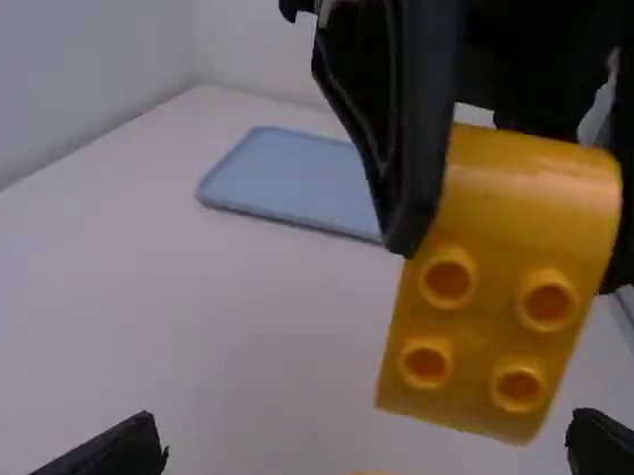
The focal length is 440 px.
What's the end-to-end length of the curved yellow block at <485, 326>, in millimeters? Somewhere around 53 mm.
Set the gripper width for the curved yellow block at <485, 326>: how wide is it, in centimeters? Looks like 2.9 cm.
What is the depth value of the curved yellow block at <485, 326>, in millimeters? Estimated at 71 mm.
